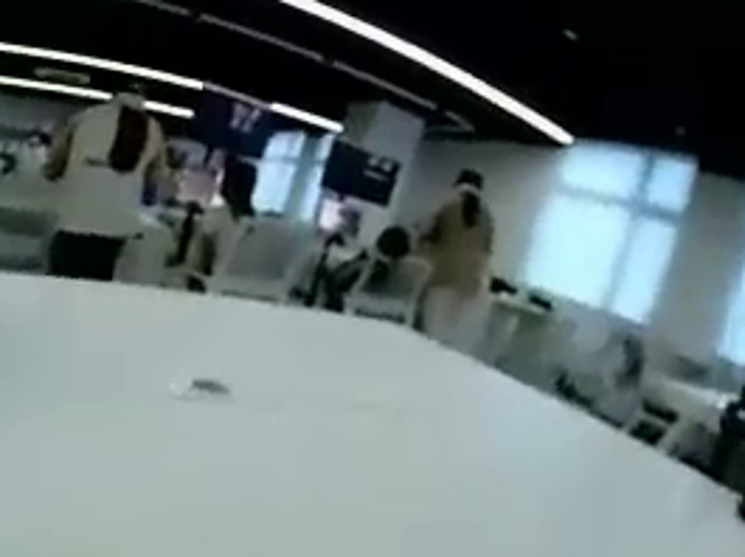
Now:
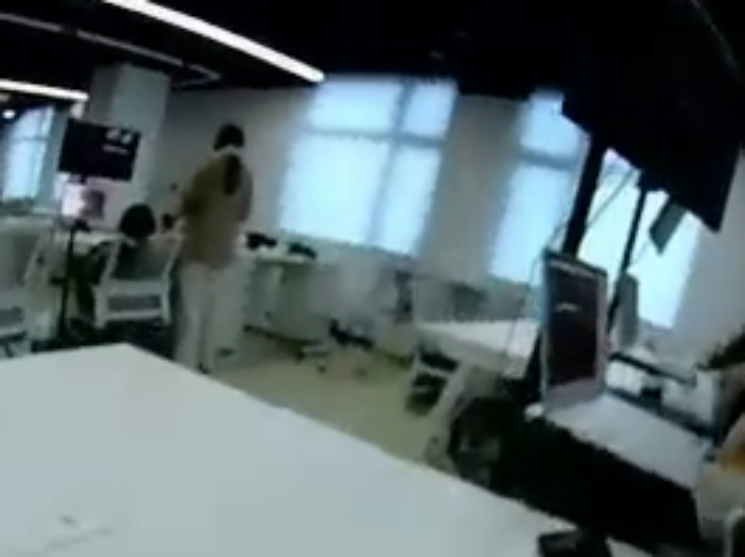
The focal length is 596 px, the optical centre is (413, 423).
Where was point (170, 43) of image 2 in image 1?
[425, 87]
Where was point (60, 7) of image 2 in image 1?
[322, 36]
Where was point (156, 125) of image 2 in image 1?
[408, 163]
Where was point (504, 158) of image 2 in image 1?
[738, 239]
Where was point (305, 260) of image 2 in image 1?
[542, 311]
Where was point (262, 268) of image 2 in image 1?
[501, 312]
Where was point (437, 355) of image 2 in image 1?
[658, 406]
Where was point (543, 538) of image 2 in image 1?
[743, 504]
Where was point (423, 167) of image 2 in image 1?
[661, 239]
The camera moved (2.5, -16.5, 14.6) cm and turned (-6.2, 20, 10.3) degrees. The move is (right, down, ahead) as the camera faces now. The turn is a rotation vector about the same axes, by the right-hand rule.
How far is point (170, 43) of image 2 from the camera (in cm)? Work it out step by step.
Same point in image 1: (425, 87)
Lens distortion: too large to triangulate
Estimated depth ≈ 440.9 cm
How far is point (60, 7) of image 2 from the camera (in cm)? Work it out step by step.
Same point in image 1: (322, 36)
Lens distortion: too large to triangulate
Estimated depth ≈ 335.7 cm
